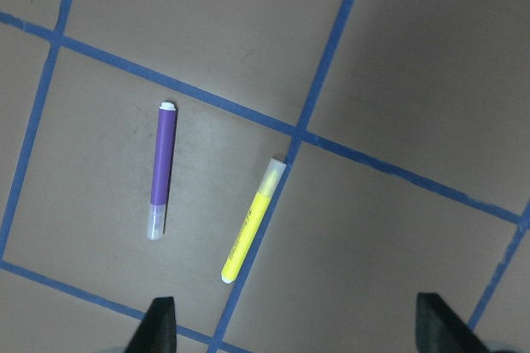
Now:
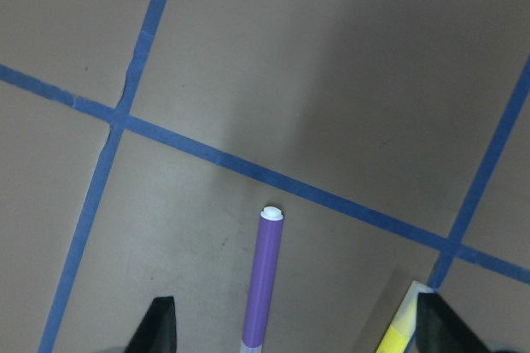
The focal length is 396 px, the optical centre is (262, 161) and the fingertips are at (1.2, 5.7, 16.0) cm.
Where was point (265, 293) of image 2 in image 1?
[164, 165]
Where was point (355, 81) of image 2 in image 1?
[224, 8]
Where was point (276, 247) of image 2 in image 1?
[171, 130]
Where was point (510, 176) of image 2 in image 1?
[339, 80]
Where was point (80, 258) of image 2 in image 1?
[32, 144]
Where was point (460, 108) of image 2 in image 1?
[300, 28]
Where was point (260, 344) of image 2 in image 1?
[164, 203]
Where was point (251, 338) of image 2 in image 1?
[155, 197]
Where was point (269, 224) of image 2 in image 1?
[165, 113]
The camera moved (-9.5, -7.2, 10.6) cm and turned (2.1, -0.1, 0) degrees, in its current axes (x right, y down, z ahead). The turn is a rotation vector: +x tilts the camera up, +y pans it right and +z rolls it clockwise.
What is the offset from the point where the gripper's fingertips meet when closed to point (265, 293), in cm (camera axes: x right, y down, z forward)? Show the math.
In image 1: (164, 165)
Lens distortion: small
Without the rotation = (164, 165) rotated by (-2.1, 0.1, 0) degrees = (165, 180)
Shift in y = 180 - 293 = -113 px
Pixels from centre = 180 - 161 = 19 px
Depth = (focal length × move down - pixels from centre × move ahead) / shift = (396 × (-7.2) - 19 × 10.6) / (-113) = (-2851.2 - 201.4) / (-113) = -3052.6 / (-113) = 27.0 cm
Right of the camera = (x - centre x) × depth / focal length = (265 - 262) × 27.0 / 396 = 0.2 cm
Down from the camera = (y - centre y) × depth / focal length = (293 - 161) × 27.0 / 396 = 9.0 cm
From the fingertips = (right, down, depth) - fingertips = (0.2, 9.0, 27.0) - (1.2, 5.7, 16.0) = (-1.0, 3.3, 11.0) cm
Between the fingers? no
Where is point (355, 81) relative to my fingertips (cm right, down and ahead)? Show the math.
In image 1: (224, 8)
Lens distortion: small
Without the rotation = (224, 8) rotated by (-2.1, 0.1, 0) degrees = (225, 24)
Shift in x = 225 - 355 = -130 px
Pixels from centre = 225 - 262 = -37 px
Depth = (focal length × move right - pixels from centre × move ahead) / shift = (396 × (-9.5) - (-37) × 10.6) / (-130) = (-3762 - (-392.2)) / (-130) = -3369.8 / (-130) = 25.9 cm
Right of the camera = (x - centre x) × depth / focal length = (355 - 262) × 25.9 / 396 = 6.1 cm
Down from the camera = (y - centre y) × depth / focal length = (81 - 161) × 25.9 / 396 = -5.2 cm
From the fingertips = (right, down, depth) - fingertips = (6.1, -5.2, 25.9) - (1.2, 5.7, 16.0) = (4.9, -10.9, 9.9) cm
Between the fingers? no
